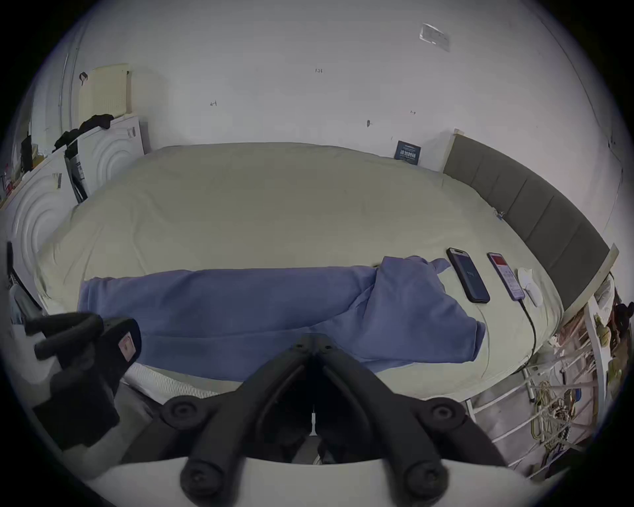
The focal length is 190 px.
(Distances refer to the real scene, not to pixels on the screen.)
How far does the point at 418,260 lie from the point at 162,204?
579 millimetres

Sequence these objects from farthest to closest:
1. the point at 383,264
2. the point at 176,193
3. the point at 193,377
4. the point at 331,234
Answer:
the point at 176,193
the point at 331,234
the point at 383,264
the point at 193,377

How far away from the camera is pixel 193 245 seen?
28.9 centimetres

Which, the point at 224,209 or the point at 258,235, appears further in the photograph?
the point at 224,209

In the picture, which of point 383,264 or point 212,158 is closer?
point 383,264

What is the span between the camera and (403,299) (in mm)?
205

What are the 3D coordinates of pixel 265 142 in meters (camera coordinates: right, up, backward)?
(-0.317, 0.686, -0.997)

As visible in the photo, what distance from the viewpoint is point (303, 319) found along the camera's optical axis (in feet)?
0.67

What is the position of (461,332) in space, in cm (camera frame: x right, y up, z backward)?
(16.7, -9.1, -16.2)

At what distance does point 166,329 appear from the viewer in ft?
0.54

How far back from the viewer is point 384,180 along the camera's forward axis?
2.065 ft

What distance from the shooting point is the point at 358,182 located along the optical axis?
1.877 ft

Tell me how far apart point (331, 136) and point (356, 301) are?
1103 mm

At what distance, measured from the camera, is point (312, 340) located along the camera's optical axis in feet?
0.32

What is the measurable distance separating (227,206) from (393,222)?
390 millimetres

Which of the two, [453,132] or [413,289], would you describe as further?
[453,132]

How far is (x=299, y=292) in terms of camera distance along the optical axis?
22.3 centimetres

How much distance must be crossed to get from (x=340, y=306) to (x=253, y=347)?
0.362 feet

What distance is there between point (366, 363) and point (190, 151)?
3.875 ft

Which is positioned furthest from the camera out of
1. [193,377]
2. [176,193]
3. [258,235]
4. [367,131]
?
[367,131]

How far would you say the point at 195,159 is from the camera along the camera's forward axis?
0.64 metres

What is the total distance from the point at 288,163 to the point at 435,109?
3.516 ft

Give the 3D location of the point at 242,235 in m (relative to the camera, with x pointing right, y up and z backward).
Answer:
(-0.135, 0.033, -0.321)
